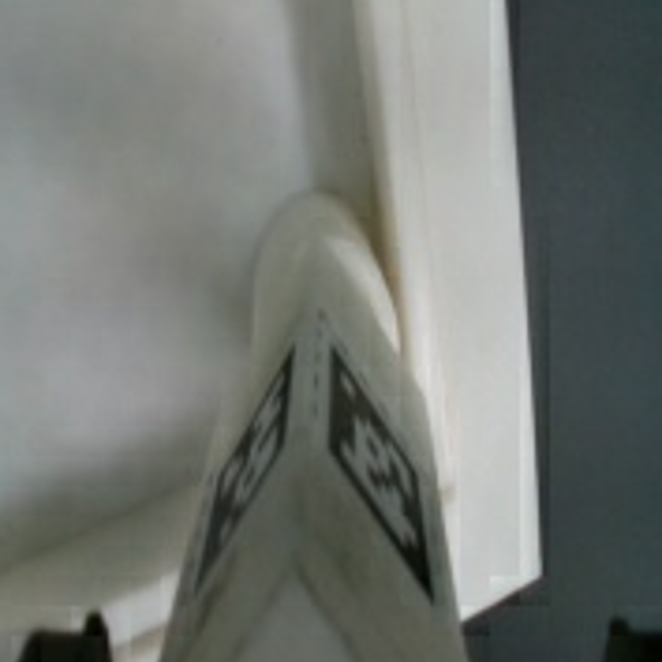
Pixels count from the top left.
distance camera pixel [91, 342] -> 15.0 cm
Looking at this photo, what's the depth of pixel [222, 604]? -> 7.0 cm
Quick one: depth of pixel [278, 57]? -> 14.3 cm
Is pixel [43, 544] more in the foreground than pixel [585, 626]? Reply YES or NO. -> YES
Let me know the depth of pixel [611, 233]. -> 16.7 cm
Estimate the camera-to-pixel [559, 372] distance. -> 17.3 cm
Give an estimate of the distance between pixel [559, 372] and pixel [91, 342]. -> 12.9 cm
